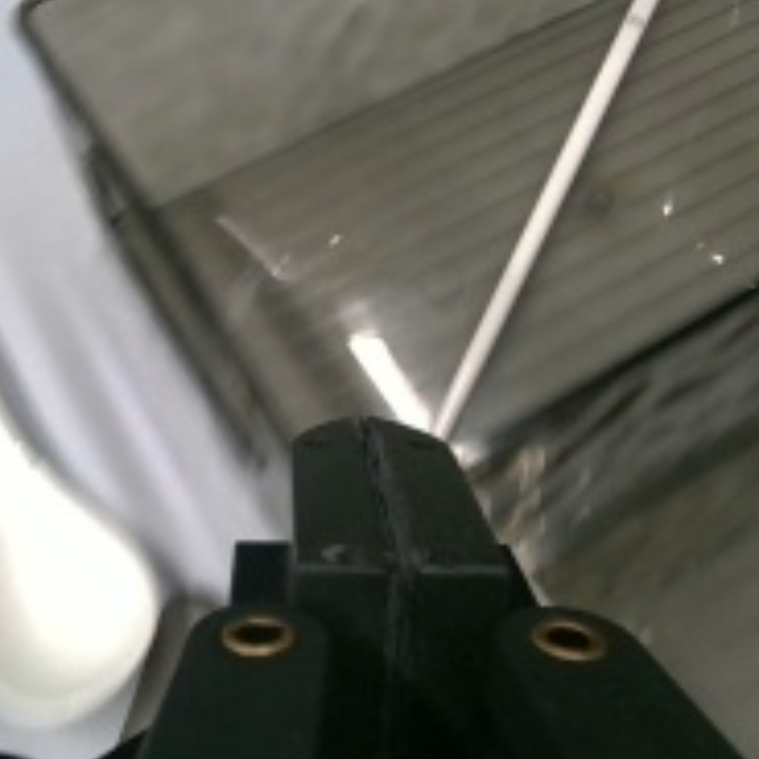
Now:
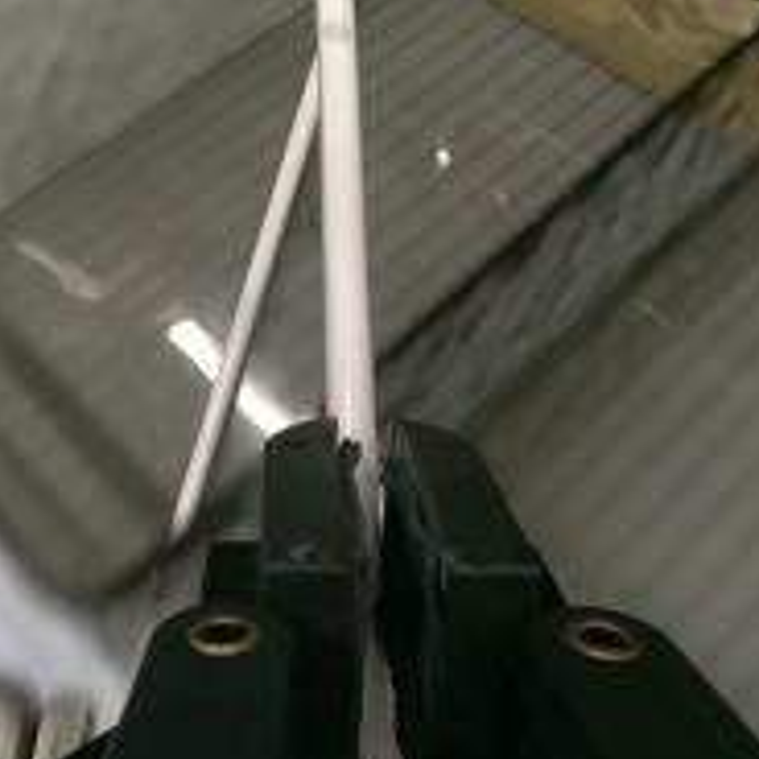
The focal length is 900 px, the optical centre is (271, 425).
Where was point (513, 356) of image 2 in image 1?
out of view
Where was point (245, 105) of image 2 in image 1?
[530, 83]
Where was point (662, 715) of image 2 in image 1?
on the gripper
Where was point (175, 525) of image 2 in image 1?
hidden
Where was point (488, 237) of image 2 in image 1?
out of view
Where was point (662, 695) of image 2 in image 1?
on the gripper
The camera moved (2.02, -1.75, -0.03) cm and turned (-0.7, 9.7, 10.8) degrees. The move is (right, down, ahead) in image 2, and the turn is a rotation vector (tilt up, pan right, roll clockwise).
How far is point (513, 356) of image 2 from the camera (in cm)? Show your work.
Same point in image 1: out of view, so can't triangulate
Estimated depth ≈ 22.8 cm
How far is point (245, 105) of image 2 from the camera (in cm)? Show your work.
Same point in image 1: (530, 83)
Lens distortion: small
Without the rotation = (530, 83) rotated by (0.7, -9.7, -10.8) degrees = (306, 52)
Parallax in x = 306 − 245 = 61 px
Pixels from centre = 306 − 271 = 35 px
Depth = (focal length × move right − pixels from centre × move ahead) / parallax = (900 × 2.02 − 35 × (-0.03)) / 61 = (1818 − (-1.05)) / 61 = 1819.05 / 61 = 29.8 cm
